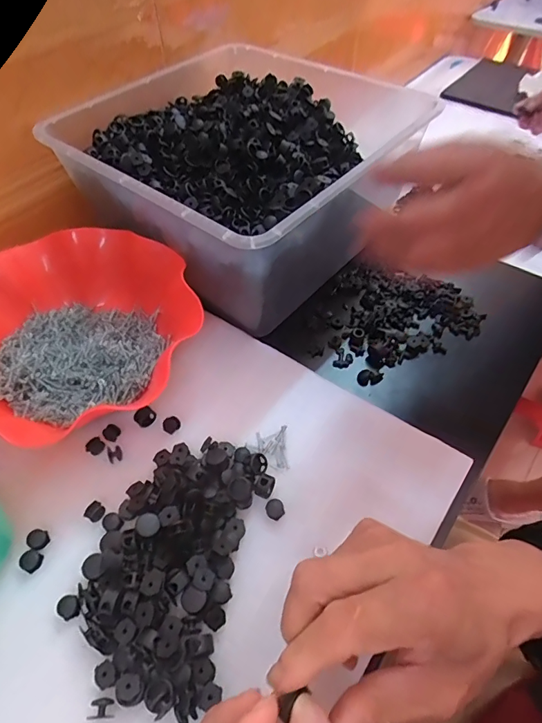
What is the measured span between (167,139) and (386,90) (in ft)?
0.76

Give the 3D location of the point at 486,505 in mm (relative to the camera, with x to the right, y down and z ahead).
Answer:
(499, 334, 1014)

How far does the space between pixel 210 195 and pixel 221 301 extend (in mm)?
100

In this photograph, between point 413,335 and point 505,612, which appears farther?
point 413,335

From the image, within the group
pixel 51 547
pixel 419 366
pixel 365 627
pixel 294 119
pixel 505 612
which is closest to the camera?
pixel 365 627

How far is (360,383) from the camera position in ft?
1.34

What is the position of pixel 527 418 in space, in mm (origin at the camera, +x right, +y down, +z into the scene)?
(692, 154, 1181)

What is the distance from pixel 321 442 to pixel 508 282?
1.026 feet

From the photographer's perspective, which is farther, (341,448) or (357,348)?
(357,348)

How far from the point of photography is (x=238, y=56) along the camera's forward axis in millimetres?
546

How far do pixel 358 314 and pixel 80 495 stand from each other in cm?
30.8

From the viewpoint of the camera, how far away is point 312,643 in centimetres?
19.1

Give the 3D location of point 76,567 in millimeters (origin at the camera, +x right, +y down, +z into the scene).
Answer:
(-134, 142, 300)

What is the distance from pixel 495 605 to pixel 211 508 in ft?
0.59

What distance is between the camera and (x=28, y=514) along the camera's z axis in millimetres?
328

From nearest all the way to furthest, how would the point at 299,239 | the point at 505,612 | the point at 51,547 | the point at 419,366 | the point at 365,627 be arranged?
1. the point at 365,627
2. the point at 505,612
3. the point at 51,547
4. the point at 299,239
5. the point at 419,366

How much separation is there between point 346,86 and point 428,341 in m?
0.30

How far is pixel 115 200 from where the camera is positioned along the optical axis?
1.381ft

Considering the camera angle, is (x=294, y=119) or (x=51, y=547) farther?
(x=294, y=119)

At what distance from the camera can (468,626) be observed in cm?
20.0

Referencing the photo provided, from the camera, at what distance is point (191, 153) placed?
46.1 cm

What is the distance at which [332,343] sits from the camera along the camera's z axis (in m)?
0.43

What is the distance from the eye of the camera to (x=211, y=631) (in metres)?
0.28
